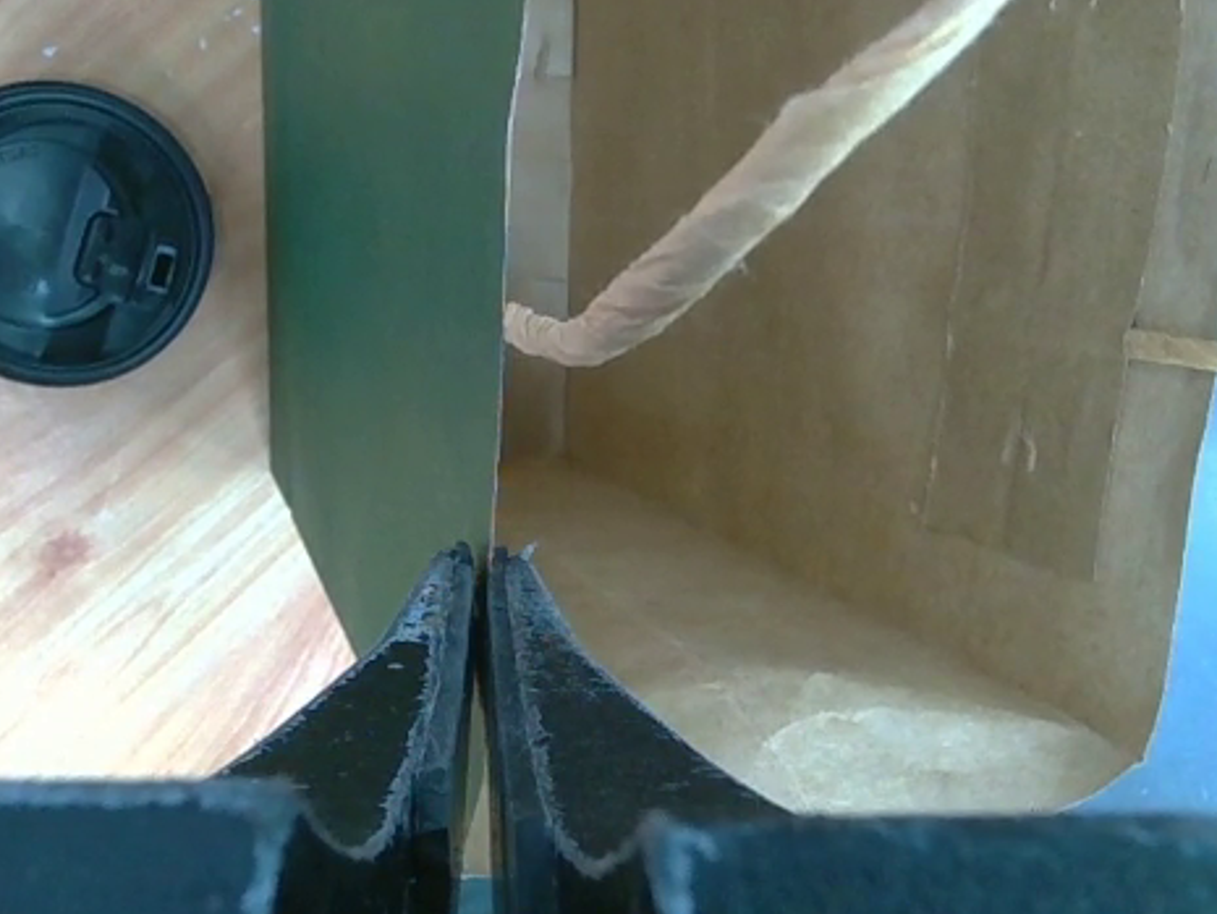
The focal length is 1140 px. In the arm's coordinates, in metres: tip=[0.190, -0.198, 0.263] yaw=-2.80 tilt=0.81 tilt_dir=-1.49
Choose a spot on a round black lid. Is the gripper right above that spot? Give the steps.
Round black lid: pixel (51, 208)
Spot straight below the gripper: (392, 491)
Offset right in the image: about -0.074 m
Offset up in the image: about 0.063 m
Image right, in the arm's axes = (cos(yaw), sin(yaw)) = (cos(-2.80), sin(-2.80)) = (-0.942, -0.335)
Image up, in the arm's axes = (-sin(yaw), cos(yaw)) = (0.335, -0.942)
Move = offset right * image right + offset up * image up = -0.074 * (-0.942, -0.335) + 0.063 * (0.335, -0.942) = (0.091, -0.035) m
New position = tip + move = (0.190, -0.198) + (0.091, -0.035) = (0.281, -0.233) m
Length of the move = sqrt(0.091^2 + (-0.035)^2) = 0.097 m
Lined up (within 0.02 m)? 0.097 >= 0.02, so no
